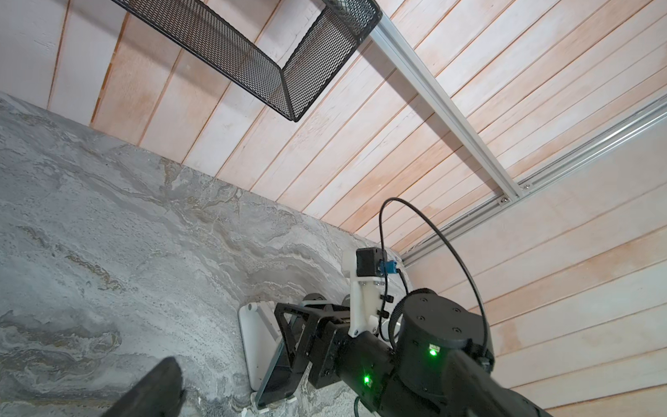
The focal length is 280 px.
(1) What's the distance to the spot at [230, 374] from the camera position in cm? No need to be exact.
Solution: 37
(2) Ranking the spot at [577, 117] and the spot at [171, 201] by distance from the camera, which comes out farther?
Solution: spot at [577, 117]
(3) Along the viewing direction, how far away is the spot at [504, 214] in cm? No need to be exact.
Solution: 86
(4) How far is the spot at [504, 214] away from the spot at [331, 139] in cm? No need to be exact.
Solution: 60
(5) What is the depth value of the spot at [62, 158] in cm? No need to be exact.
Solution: 35
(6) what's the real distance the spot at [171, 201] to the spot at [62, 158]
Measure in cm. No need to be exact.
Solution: 14
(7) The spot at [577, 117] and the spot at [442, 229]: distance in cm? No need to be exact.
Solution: 42
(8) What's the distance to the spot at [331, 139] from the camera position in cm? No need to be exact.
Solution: 56
